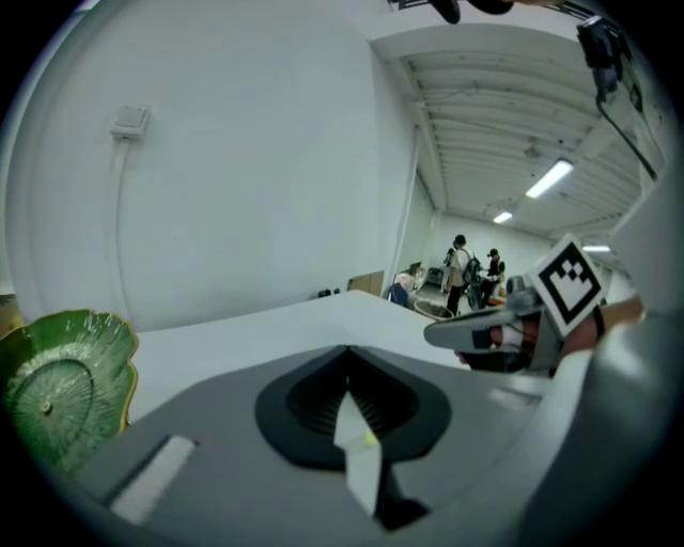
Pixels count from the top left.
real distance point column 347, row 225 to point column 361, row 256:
293 millimetres.
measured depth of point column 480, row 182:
2368 millimetres.
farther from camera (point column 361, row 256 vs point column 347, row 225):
Point column 361, row 256.
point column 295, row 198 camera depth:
586 millimetres.
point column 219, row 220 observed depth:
396 millimetres.
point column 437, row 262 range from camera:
4692 millimetres.
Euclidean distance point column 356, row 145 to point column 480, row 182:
3229 millimetres.
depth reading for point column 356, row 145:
767 millimetres.
